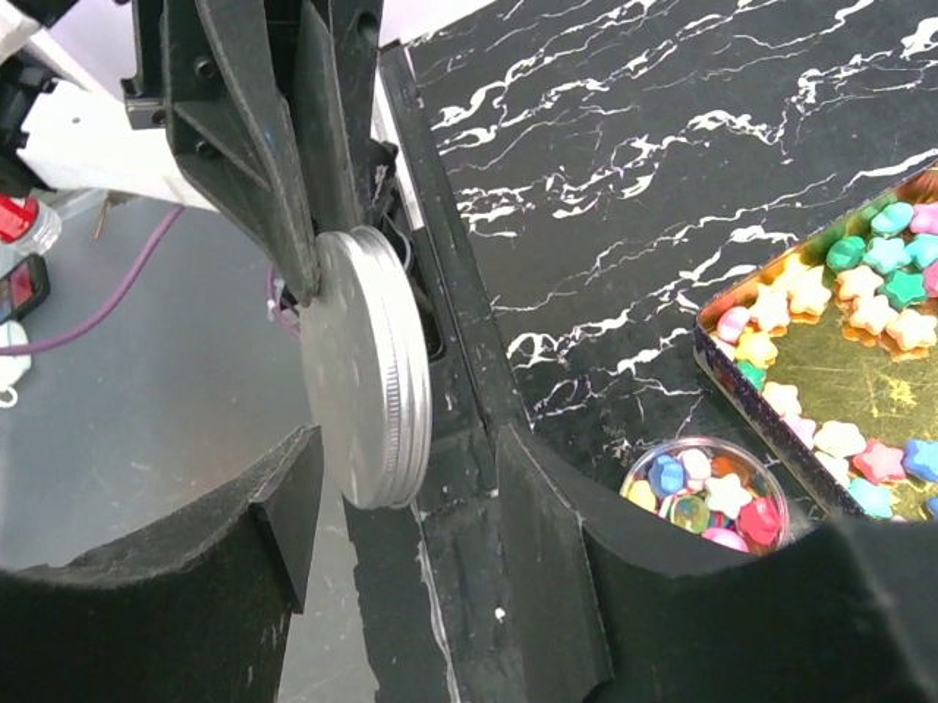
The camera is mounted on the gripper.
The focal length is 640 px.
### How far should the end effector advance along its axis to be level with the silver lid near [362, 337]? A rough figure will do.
0.03 metres

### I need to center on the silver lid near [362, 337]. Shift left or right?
left

